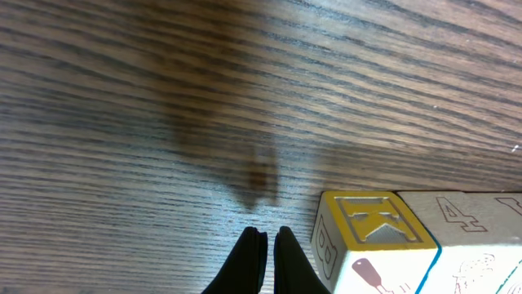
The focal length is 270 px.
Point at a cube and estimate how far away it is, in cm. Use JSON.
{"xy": [373, 245], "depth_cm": 8.2}
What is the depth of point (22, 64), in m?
0.074
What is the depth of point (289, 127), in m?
0.090
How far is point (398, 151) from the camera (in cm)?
9.8
